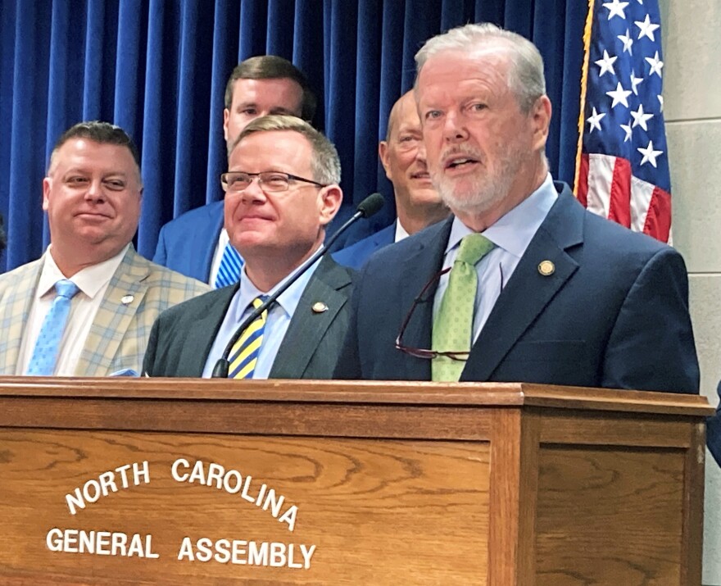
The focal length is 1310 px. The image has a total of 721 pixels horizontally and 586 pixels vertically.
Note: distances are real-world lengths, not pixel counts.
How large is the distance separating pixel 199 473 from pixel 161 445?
8 centimetres

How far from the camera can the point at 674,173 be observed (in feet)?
11.8

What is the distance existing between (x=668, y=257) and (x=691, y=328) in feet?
0.43

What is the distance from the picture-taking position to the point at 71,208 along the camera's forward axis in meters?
3.56

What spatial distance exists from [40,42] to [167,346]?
7.35ft

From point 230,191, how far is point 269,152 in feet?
0.45

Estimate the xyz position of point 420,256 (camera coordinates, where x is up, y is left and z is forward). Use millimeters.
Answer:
(72, -117, 2535)

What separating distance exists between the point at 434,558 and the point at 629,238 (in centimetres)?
87

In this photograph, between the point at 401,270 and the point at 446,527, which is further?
the point at 401,270

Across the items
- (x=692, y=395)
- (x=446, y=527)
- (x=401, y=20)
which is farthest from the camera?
(x=401, y=20)

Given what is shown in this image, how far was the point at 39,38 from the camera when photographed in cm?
485

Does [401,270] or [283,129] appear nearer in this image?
[401,270]

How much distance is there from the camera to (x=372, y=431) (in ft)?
5.87

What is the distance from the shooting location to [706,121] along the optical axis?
139 inches

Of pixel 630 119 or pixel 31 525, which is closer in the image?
pixel 31 525

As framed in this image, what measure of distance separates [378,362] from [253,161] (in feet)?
3.07

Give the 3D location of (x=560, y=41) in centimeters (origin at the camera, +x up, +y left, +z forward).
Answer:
(73, -58, 381)

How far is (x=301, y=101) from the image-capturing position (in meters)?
3.76

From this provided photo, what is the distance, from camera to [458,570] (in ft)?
5.60

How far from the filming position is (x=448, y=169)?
2561 millimetres

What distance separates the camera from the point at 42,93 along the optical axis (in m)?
4.83

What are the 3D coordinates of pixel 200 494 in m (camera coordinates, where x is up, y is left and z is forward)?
(-0.29, 0.23, 1.89)

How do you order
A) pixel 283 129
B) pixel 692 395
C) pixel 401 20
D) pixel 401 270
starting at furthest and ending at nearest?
1. pixel 401 20
2. pixel 283 129
3. pixel 401 270
4. pixel 692 395
